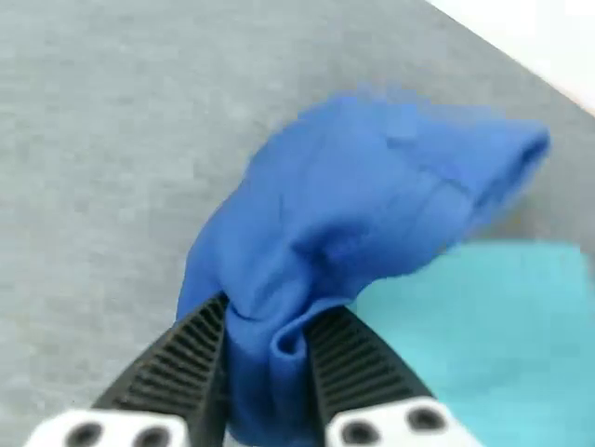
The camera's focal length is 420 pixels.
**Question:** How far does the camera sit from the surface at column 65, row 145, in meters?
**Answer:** Approximately 0.312 m.

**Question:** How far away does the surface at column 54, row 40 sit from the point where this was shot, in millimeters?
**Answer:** 336 mm from the camera.

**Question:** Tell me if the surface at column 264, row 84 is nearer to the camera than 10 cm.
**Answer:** no

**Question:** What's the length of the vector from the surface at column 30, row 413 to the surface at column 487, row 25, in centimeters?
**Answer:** About 43.1 cm.

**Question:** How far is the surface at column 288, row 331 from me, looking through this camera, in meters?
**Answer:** I'd estimate 0.102 m.

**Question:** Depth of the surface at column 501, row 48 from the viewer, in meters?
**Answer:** That's 0.343 m.

